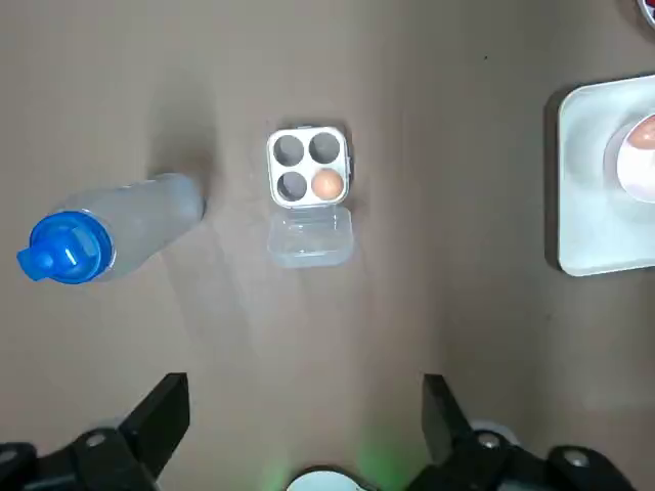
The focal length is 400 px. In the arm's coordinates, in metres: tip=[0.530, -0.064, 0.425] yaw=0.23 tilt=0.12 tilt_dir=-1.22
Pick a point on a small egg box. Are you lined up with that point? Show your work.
Small egg box: pixel (299, 152)
Where the gripper would land: (323, 219)
Error right in the image ≈ -0.032 m
Error up in the image ≈ 0.084 m
Image right, in the arm's axes = (cos(yaw), sin(yaw)) = (cos(0.23), sin(0.23)) = (0.974, 0.228)
Image up, in the arm's axes = (-sin(yaw), cos(yaw)) = (-0.228, 0.974)
Move = error right * image right + error up * image up = -0.032 * (0.974, 0.228) + 0.084 * (-0.228, 0.974) = (-0.050, 0.075) m
Goal = tip + move = (0.530, -0.064) + (-0.050, 0.075) = (0.480, 0.011) m
Length of the move = sqrt((-0.050)^2 + 0.075^2) = 0.090 m
Lined up (within 0.02 m)? 0.090 >= 0.02, so no
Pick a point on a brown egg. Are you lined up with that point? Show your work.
Brown egg: pixel (325, 183)
Where the gripper would land: (323, 219)
Error right in the image ≈ 0.004 m
Error up in the image ≈ 0.046 m
Image right, in the arm's axes = (cos(yaw), sin(yaw)) = (cos(0.23), sin(0.23)) = (0.974, 0.228)
Image up, in the arm's axes = (-sin(yaw), cos(yaw)) = (-0.228, 0.974)
Move = error right * image right + error up * image up = 0.004 * (0.974, 0.228) + 0.046 * (-0.228, 0.974) = (-0.007, 0.046) m
Goal = tip + move = (0.530, -0.064) + (-0.007, 0.046) = (0.523, -0.018) m
Length of the move = sqrt((-0.007)^2 + 0.046^2) = 0.047 m
Lined up (within 0.02 m)? 0.047 >= 0.02, so no
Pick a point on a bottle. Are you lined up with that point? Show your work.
Bottle: pixel (103, 232)
Where the gripper would land: (323, 219)
Error right in the image ≈ -0.189 m
Error up in the image ≈ 0.020 m (as if seen from straight overhead; perspective puts the point's pixel below the landing spot)
Image right, in the arm's axes = (cos(yaw), sin(yaw)) = (cos(0.23), sin(0.23)) = (0.974, 0.228)
Image up, in the arm's axes = (-sin(yaw), cos(yaw)) = (-0.228, 0.974)
Move = error right * image right + error up * image up = -0.189 * (0.974, 0.228) + 0.020 * (-0.228, 0.974) = (-0.189, -0.024) m
Goal = tip + move = (0.530, -0.064) + (-0.189, -0.024) = (0.341, -0.088) m
Length of the move = sqrt((-0.189)^2 + (-0.024)^2) = 0.191 m
Lined up (within 0.02 m)? 0.191 >= 0.02, so no
